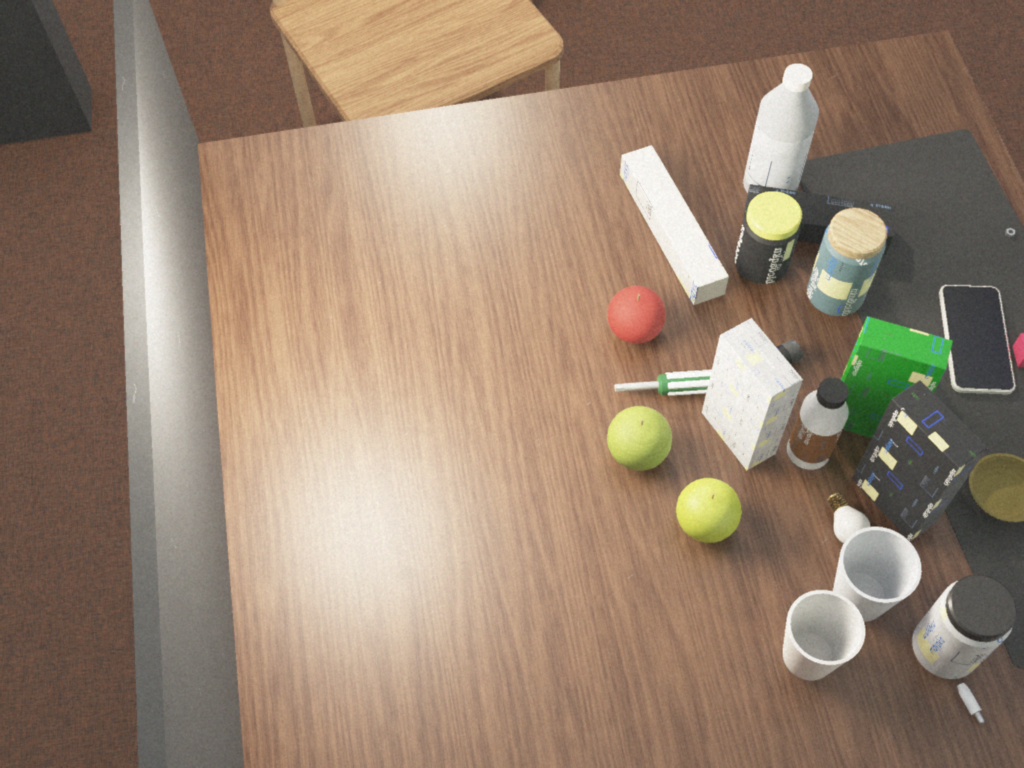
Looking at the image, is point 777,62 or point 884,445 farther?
point 777,62

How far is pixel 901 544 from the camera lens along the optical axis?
1.228 meters

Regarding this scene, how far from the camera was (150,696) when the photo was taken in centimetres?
94.2

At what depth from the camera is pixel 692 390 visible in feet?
4.576

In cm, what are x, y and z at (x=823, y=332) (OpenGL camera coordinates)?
(36.1, 6.0, -144.8)

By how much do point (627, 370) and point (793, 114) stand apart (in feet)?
1.133

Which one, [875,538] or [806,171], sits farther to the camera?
[806,171]

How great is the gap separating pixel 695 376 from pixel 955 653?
40.1 cm

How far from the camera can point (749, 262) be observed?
4.762 feet

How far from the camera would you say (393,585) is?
4.277ft

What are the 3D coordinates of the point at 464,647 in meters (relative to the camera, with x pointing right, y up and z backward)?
(-0.048, -0.268, -1.269)

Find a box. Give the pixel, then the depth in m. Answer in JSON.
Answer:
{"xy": [673, 225], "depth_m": 1.480}

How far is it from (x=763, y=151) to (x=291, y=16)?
48.54 inches

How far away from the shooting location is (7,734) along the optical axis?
2.170 m

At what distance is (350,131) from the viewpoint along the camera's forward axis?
1612 mm

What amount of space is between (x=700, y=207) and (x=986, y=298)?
1.156ft

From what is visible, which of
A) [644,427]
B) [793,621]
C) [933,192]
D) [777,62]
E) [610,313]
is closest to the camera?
[793,621]

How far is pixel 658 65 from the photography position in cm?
291.7
